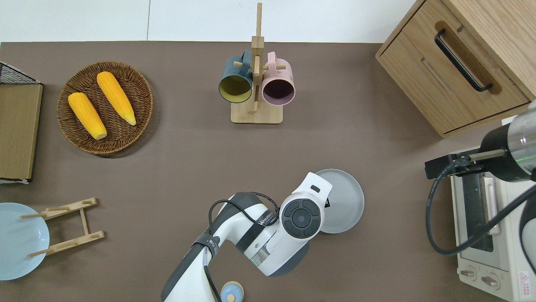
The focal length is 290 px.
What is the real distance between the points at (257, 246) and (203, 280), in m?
0.13
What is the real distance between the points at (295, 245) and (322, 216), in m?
0.07
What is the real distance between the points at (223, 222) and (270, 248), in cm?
9.7
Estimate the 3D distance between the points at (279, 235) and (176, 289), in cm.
18.6
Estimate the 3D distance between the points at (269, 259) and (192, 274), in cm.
14.8
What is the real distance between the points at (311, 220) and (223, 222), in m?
0.16
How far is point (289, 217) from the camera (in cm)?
50.5
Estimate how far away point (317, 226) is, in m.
0.50
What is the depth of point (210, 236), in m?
0.50
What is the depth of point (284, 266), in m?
0.53
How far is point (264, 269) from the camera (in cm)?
54.1
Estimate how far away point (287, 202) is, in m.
0.52
